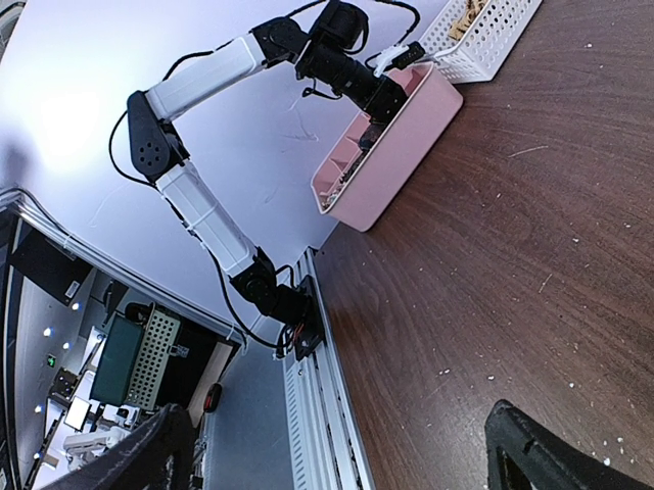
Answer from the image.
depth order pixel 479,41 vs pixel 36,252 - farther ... pixel 36,252
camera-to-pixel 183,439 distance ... 8.6 centimetres
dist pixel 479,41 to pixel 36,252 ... 111.6 centimetres
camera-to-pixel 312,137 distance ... 71.4 centimetres
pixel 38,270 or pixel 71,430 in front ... pixel 38,270
